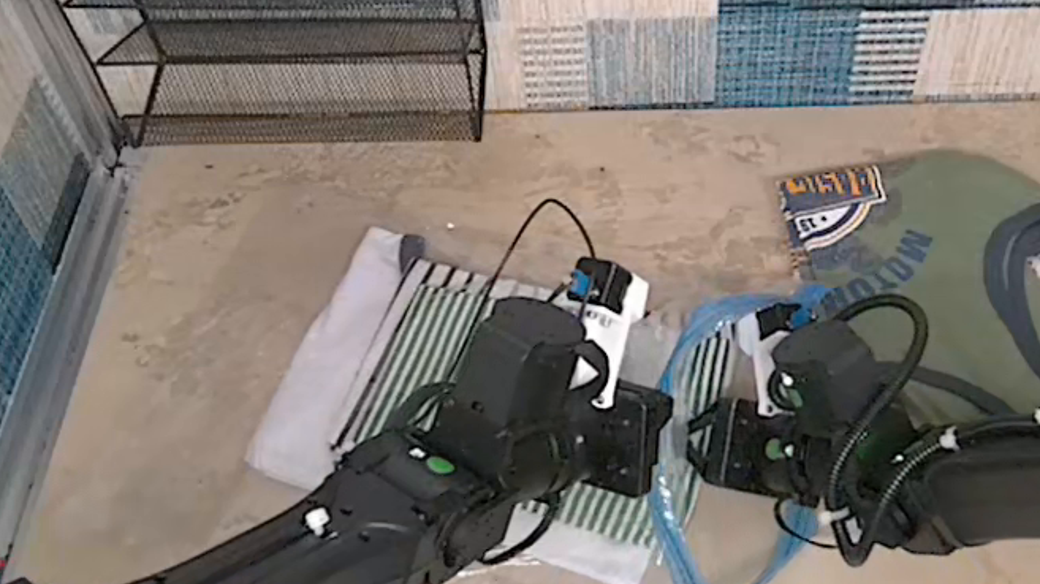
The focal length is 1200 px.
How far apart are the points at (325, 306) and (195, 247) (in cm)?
16.5
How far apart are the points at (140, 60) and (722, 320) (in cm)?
67.2
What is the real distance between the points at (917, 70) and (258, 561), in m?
0.89
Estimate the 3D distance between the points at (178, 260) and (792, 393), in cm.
63.3
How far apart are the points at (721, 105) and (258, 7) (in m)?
0.47
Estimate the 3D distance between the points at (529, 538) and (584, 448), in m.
0.08
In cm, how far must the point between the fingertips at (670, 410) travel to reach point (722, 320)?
8.0
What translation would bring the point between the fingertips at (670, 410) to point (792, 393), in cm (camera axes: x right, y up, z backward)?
8.0, 2.1, 6.2
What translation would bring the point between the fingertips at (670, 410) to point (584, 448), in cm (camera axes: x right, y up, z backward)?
-5.6, -0.6, 11.9
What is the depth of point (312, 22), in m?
1.17
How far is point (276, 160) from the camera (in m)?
1.21
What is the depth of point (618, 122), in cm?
124.1
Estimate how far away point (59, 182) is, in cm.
119.2
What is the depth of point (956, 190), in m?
1.12
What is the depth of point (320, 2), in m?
1.16
